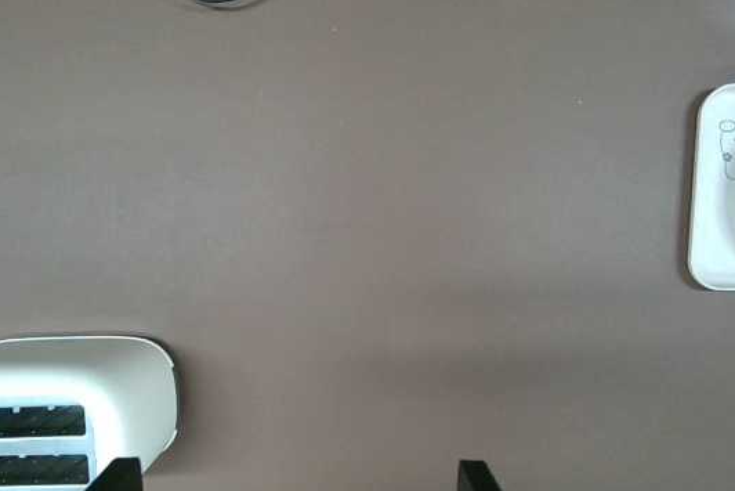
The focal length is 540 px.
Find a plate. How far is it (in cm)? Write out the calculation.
Position in the image: (730, 249)
Opposite edges: (729, 85), (729, 289)
Apparent size = 289 − 85 = 204 px
Actual size ≈ 22.1 cm
Distance = focal length × actual size / apparent size = 540 × 22.1 / 204 = 58.5 cm
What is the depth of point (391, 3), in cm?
56.8
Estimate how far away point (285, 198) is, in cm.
58.2
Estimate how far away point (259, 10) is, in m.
0.568
